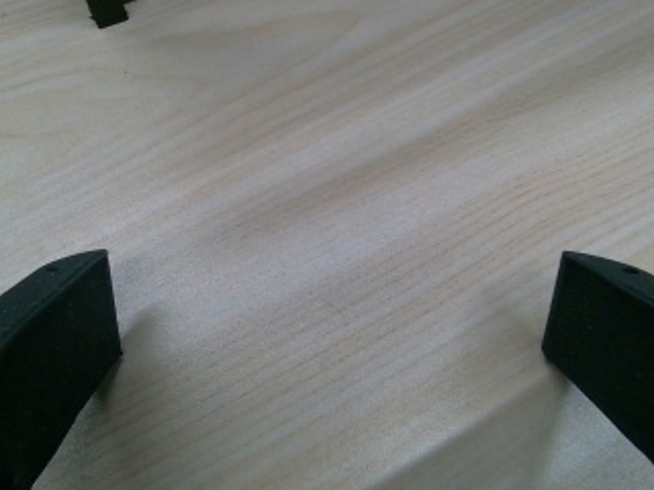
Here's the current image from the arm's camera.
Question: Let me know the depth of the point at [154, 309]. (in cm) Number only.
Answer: 10.0

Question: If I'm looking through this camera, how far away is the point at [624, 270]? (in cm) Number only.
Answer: 7.9

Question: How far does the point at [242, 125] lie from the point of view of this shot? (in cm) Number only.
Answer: 12.3

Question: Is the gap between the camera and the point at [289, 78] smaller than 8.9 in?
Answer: Yes

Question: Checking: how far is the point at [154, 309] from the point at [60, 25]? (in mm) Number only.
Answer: 104

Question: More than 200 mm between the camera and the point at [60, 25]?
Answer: No

